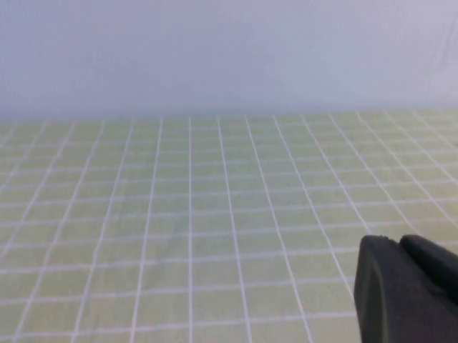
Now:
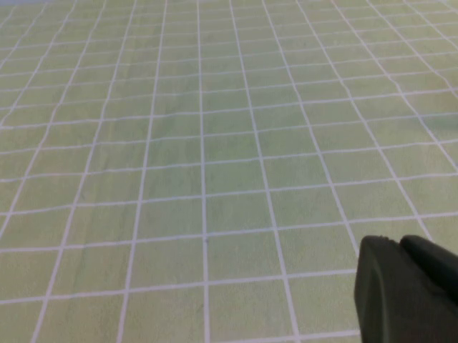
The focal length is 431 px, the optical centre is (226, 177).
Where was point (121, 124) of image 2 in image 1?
[111, 269]
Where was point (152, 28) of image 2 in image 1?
[147, 158]
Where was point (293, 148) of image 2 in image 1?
[278, 305]
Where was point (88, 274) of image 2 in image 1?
out of view
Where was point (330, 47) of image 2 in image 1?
[311, 188]
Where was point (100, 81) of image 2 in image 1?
[94, 216]
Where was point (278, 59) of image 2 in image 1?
[263, 199]
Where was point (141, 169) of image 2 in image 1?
[128, 325]
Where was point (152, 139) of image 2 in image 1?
[140, 288]
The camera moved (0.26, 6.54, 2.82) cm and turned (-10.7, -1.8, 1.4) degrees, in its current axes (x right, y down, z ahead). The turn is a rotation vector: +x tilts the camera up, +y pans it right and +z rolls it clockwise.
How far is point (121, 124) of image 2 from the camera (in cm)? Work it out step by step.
Same point in image 1: (111, 269)
Lens distortion: small
Without the rotation = (111, 269) rotated by (10.7, 1.8, -1.4) degrees = (129, 189)
Disparity in y = 189 - 124 = 65 px
Pixels from centre = 189 - 177 = 12 px
Depth = (focal length * move down - pixels from centre * move ahead) / disparity = (431 * 6.54 - 12 * 2.82) / 65 = (2818.74 - 33.84) / 65 = 2784.9 / 65 = 42.8 cm
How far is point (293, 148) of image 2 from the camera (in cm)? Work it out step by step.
Same point in image 1: (278, 305)
Lens distortion: small
Without the rotation = (278, 305) rotated by (10.7, 1.8, -1.4) degrees = (292, 220)
Disparity in y = 220 - 148 = 72 px
Pixels from centre = 220 - 177 = 43 px
Depth = (focal length * move down - pixels from centre * move ahead) / disparity = (431 * 6.54 - 43 * 2.82) / 72 = (2818.74 - 121.26) / 72 = 2697.48 / 72 = 37.5 cm
